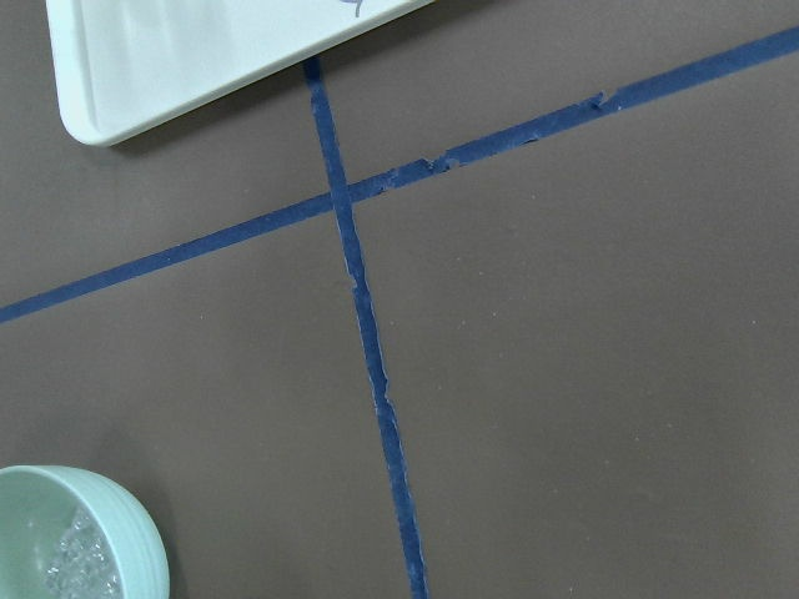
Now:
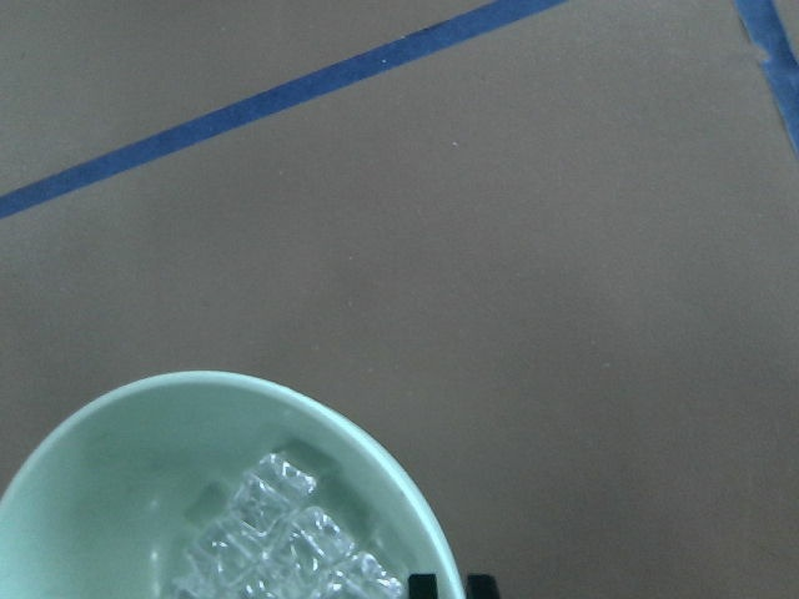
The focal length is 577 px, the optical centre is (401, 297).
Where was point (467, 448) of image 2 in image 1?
[197, 498]
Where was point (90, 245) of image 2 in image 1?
[19, 356]
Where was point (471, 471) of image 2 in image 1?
[199, 510]
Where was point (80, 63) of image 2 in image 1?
[12, 237]
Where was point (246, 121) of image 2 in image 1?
[97, 289]
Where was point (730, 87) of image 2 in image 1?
[332, 303]
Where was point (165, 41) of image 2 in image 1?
[56, 230]
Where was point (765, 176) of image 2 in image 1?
[344, 359]
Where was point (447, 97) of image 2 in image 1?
[197, 289]
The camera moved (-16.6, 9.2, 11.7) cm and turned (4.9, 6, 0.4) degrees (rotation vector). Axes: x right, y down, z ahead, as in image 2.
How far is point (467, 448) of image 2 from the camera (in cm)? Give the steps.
Same point in image 1: (197, 498)
Lens distortion: small
Corrected for the turn = (197, 498) rotated by (-4.9, -6, -0.4) degrees = (119, 568)
Parallax in x = 119 - 467 = -348 px
Pixels from centre = 119 - 401 = -282 px
Depth = (focal length · move right - pixels from centre · move ahead) / parallax = (577 · (-16.6) - (-282) · 11.7) / (-348) = (-9578.2 - (-3299.4)) / (-348) = -6278.8 / (-348) = 18.0 cm
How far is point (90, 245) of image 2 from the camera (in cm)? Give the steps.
Same point in image 1: (19, 356)
Lens distortion: small
Corrected for the turn = (19, 356) rotated by (-4.9, -6, -0.4) degrees = (-80, 417)
Parallax in y = 417 - 245 = 172 px
Pixels from centre = 417 - 297 = 120 px
Depth = (focal length · move down - pixels from centre · move ahead) / parallax = (577 · 9.2 - 120 · 11.7) / 172 = (5308.4 - 1404) / 172 = 3904.4 / 172 = 22.7 cm
